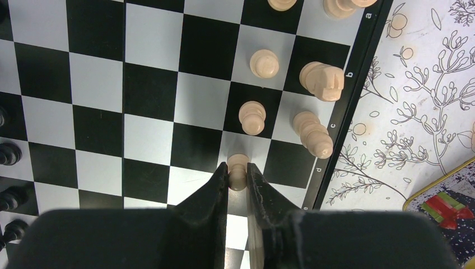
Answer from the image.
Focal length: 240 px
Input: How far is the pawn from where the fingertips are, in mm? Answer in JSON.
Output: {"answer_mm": 4}
